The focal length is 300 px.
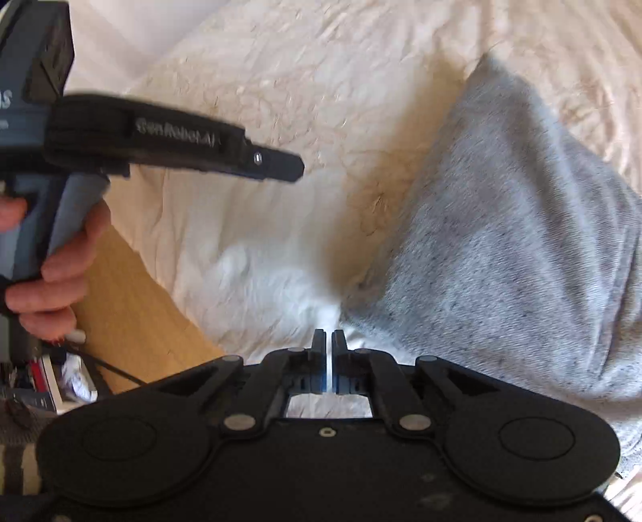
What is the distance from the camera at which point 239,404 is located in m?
0.06

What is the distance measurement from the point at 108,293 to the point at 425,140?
1834mm

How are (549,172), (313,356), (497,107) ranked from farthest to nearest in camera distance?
1. (497,107)
2. (549,172)
3. (313,356)

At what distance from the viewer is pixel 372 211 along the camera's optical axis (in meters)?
0.26

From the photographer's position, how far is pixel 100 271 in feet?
4.86

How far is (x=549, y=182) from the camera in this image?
191mm

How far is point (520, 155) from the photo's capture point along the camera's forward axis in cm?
20.3

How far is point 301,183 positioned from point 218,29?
47.9 cm

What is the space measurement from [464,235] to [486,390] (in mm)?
157

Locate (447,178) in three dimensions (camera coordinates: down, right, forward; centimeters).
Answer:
(-6.6, 9.3, 21.7)

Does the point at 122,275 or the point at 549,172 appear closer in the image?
the point at 549,172

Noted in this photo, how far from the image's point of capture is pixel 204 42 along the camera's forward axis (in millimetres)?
444

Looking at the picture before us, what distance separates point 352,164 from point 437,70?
153mm

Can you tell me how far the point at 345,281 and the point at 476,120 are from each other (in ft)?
0.62

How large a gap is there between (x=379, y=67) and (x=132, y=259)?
62.16 inches

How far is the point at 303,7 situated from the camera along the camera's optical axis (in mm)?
378

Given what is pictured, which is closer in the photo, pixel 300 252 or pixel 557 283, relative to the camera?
pixel 557 283

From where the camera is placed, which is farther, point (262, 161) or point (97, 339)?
point (97, 339)

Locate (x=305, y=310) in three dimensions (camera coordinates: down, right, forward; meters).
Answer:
(0.044, -0.021, 0.268)

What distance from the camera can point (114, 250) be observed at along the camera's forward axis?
1.46 meters

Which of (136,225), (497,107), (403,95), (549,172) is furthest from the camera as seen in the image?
(136,225)

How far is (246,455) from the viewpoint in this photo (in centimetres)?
4.6

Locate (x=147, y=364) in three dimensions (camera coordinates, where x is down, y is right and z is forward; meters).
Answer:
(0.495, -0.876, 1.188)
